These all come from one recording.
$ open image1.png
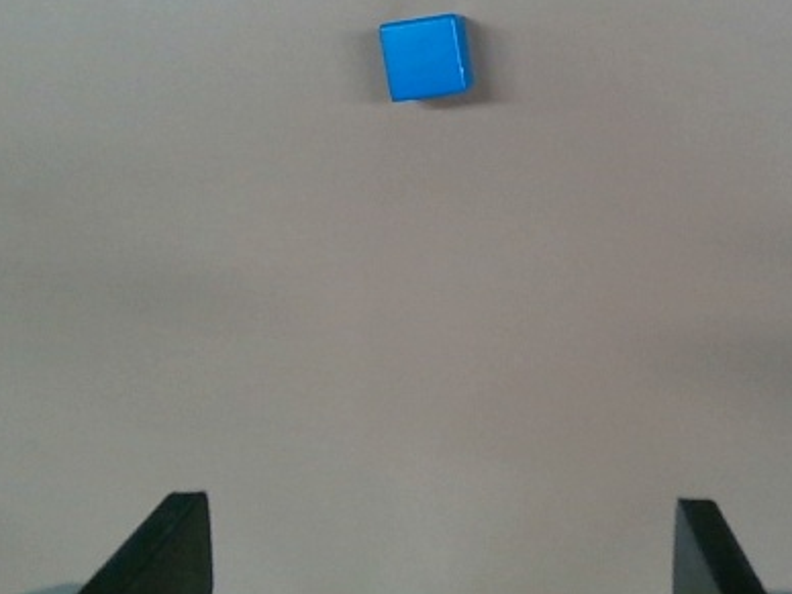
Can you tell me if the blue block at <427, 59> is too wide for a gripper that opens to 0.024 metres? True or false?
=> true
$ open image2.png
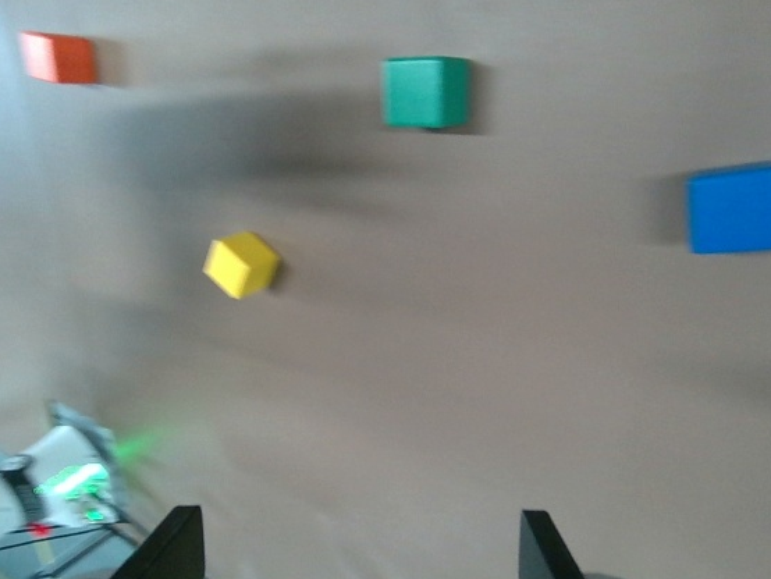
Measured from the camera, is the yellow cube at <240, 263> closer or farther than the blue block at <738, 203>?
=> farther
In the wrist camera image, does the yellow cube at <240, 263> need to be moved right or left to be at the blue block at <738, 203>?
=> right
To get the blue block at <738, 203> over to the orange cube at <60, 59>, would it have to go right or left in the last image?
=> left
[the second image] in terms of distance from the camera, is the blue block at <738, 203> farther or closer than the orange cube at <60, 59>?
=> closer
